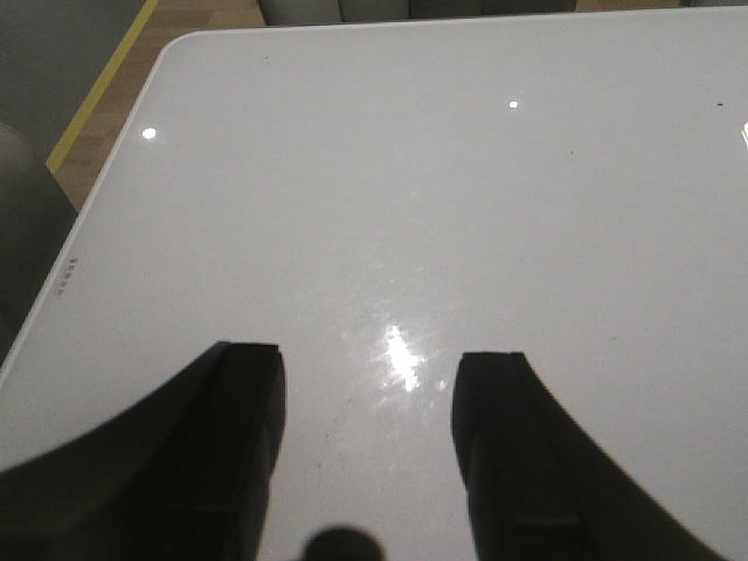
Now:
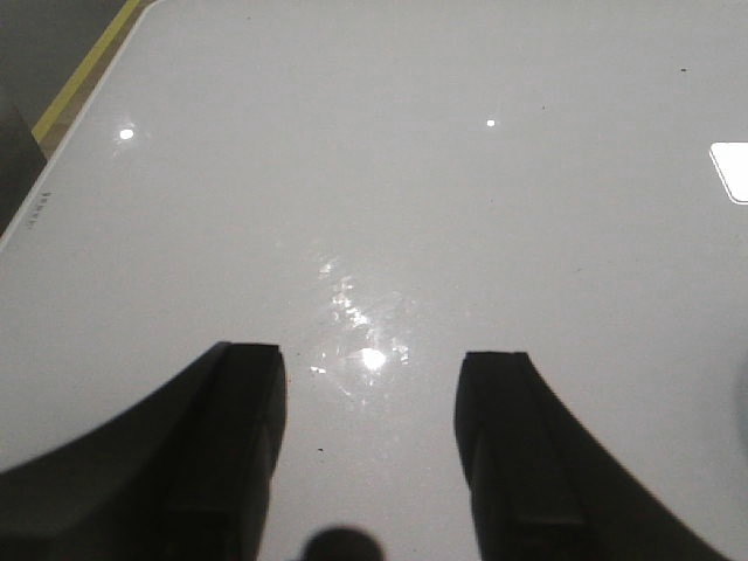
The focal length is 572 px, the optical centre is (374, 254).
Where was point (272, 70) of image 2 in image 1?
[293, 112]
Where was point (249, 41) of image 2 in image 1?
[268, 80]
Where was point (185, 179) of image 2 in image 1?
[211, 237]
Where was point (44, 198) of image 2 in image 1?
[74, 262]
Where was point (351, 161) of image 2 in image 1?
[376, 212]
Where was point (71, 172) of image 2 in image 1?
[99, 233]
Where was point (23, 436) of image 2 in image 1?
hidden
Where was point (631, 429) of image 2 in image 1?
hidden
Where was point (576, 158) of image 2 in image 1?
[610, 202]
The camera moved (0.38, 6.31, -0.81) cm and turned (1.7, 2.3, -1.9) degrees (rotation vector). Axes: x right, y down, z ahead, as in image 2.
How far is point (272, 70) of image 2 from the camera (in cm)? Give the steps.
Match in image 1: (293, 112)
Lens distortion: small
Without the rotation = (293, 112) rotated by (-1.7, -2.3, 1.9) degrees = (275, 126)
Shift in y = 126 - 70 = 56 px
Pixels from centre = 126 - 254 = -128 px
Depth = (focal length * move down - pixels from centre * move ahead) / shift = (572 * 6.31 - (-128) * (-0.81)) / 56 = (3609.32 - 103.68) / 56 = 3505.64 / 56 = 62.6 cm
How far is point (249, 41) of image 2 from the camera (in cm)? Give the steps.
Match in image 1: (268, 80)
Lens distortion: small
Without the rotation = (268, 80) rotated by (-1.7, -2.3, 1.9) degrees = (251, 93)
Shift in y = 93 - 41 = 52 px
Pixels from centre = 93 - 254 = -161 px
Depth = (focal length * move down - pixels from centre * move ahead) / shift = (572 * 6.31 - (-161) * (-0.81)) / 52 = (3609.32 - 130.41) / 52 = 3478.91 / 52 = 66.9 cm
